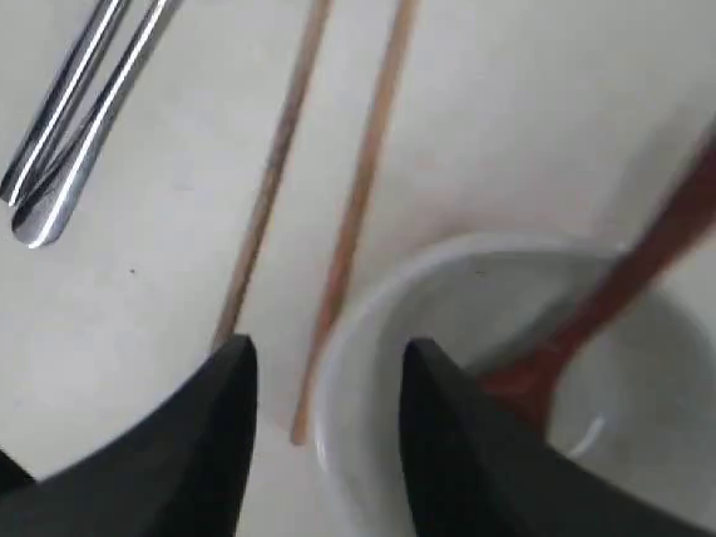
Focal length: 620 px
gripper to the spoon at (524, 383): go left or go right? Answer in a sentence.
From the hand's current position, the spoon at (524, 383) is to the right.
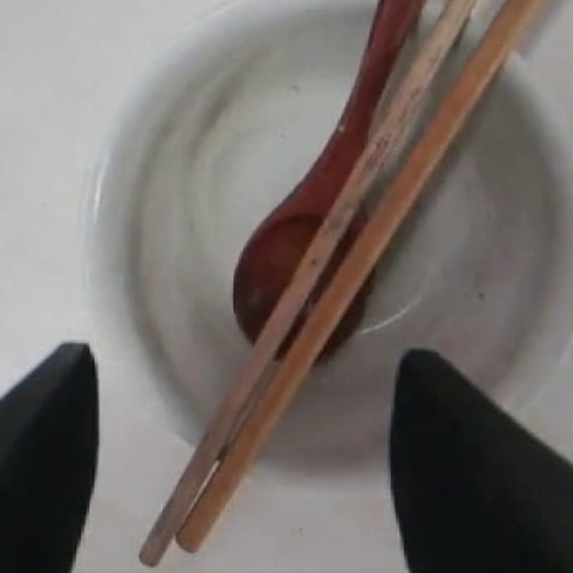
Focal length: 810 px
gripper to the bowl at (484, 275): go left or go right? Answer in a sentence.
From the hand's current position, the bowl at (484, 275) is to the right.
